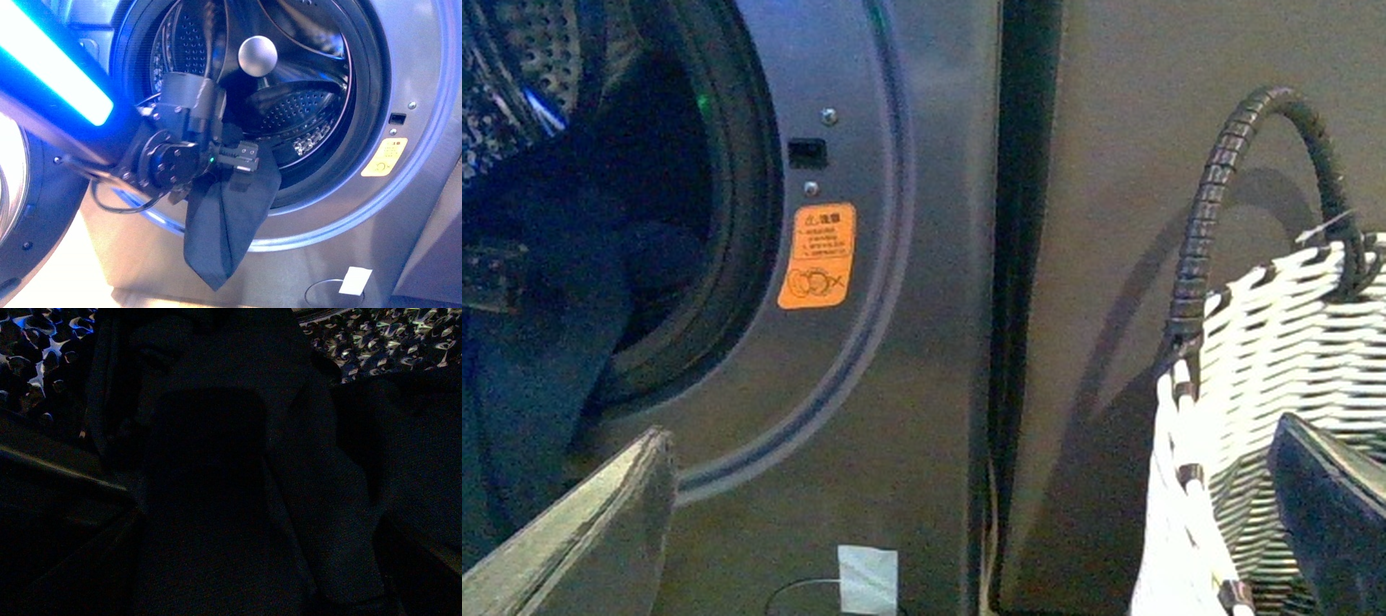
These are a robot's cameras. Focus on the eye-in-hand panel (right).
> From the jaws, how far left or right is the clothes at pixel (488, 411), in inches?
10.3 inches left, approximately.
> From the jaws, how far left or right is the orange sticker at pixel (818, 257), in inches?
1.9 inches left, approximately.
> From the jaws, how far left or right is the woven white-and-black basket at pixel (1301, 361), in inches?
7.6 inches right, approximately.
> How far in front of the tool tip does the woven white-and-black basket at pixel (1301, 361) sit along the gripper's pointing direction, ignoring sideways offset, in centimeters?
About 21.4 centimeters.
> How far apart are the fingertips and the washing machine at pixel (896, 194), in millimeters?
The gap is 258 millimeters.
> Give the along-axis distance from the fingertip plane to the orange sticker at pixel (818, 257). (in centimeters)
Close to 25.1 centimeters.
